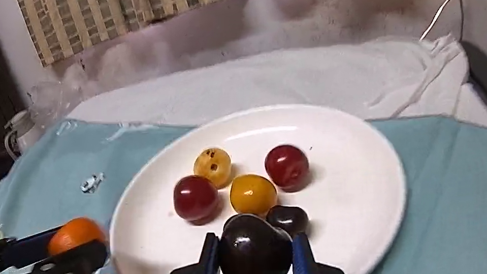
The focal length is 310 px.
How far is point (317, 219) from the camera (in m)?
0.250
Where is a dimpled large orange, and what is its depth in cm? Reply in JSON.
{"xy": [80, 229], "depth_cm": 17.0}
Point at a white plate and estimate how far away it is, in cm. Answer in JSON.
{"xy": [354, 199], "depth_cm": 25.0}
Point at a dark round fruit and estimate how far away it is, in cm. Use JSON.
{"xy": [196, 199], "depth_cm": 26.2}
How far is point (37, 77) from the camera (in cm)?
124.9
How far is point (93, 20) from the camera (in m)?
1.015
